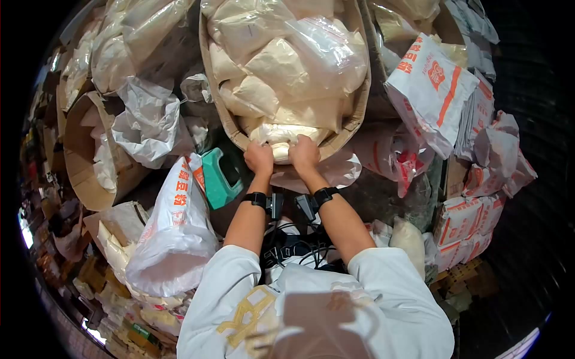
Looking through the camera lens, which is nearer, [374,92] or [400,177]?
[374,92]

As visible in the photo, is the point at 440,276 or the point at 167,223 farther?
the point at 440,276

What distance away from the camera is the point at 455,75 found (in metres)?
0.48

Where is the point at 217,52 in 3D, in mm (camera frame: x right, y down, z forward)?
(-272, -433, 441)

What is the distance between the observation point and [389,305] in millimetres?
223

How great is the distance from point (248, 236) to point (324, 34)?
1.916ft

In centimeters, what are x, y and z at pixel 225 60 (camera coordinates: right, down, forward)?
(-23.9, -40.0, 45.5)

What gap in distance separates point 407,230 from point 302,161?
1.48m

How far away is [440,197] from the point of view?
1483 millimetres

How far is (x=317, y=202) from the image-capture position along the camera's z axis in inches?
17.63

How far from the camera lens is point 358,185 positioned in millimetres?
1442

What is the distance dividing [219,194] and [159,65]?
0.69 metres

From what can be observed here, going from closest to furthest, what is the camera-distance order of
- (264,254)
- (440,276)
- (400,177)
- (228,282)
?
1. (228,282)
2. (264,254)
3. (400,177)
4. (440,276)

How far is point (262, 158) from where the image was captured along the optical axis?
491mm

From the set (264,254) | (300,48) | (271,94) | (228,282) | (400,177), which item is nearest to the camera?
(228,282)

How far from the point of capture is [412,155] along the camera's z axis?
0.67m

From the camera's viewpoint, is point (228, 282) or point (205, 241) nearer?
point (228, 282)

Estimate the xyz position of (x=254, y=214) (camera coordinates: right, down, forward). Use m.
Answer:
(-0.104, 0.068, 0.412)

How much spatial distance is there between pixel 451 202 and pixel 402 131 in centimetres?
125.3

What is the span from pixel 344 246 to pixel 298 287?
0.507 ft

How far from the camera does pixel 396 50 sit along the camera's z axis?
582mm

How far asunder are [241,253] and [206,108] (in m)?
0.71

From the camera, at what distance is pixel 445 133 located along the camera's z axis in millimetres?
536
